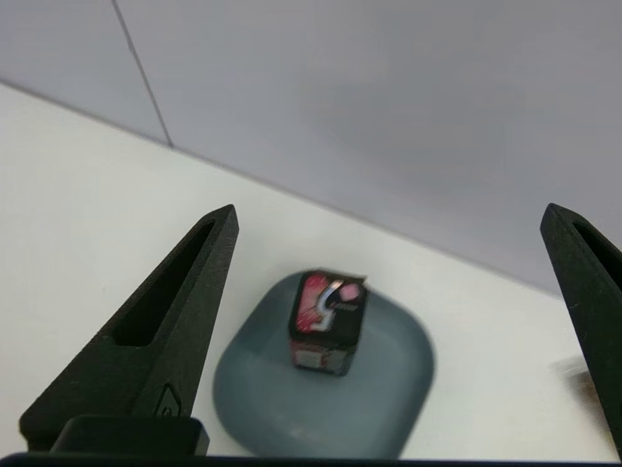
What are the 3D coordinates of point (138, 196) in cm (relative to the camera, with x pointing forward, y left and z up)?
(40.1, 15.6, 3.4)

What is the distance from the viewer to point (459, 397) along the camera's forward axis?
303 millimetres

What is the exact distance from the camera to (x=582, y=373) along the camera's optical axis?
0.303 metres

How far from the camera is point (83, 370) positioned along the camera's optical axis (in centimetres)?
7.1

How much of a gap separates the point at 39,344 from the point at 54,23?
25.0 cm

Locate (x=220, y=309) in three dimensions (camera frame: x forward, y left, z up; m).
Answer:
(0.342, 0.071, -0.060)

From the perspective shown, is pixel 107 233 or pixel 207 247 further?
pixel 107 233

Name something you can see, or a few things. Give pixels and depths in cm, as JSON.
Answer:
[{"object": "box", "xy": [326, 321], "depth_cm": 24.6}, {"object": "dish", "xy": [323, 402], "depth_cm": 29.8}]

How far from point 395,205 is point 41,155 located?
34.5cm

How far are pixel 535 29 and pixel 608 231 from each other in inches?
6.00

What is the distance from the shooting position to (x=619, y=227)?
0.256 meters

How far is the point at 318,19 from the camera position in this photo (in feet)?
0.782

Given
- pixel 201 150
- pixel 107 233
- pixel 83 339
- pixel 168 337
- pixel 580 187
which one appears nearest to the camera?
pixel 168 337

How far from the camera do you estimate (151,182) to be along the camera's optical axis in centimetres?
40.9

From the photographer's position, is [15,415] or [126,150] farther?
[126,150]

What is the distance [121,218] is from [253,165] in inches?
4.94

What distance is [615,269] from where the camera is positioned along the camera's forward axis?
86mm

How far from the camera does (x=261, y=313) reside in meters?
0.328
